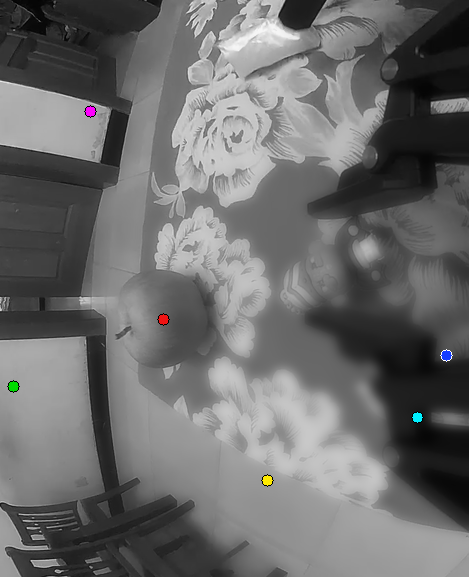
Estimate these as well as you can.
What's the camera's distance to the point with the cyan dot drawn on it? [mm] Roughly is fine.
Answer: 64 millimeters
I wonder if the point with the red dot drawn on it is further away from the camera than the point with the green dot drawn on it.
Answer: no
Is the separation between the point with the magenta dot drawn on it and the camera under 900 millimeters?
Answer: no
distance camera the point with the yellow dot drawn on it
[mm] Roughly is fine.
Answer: 913 millimeters
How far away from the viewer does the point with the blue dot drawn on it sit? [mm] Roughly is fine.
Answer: 114 millimeters
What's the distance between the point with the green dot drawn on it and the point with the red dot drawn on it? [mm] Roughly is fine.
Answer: 1671 millimeters
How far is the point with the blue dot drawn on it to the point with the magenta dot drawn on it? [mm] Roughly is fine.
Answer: 1846 millimeters
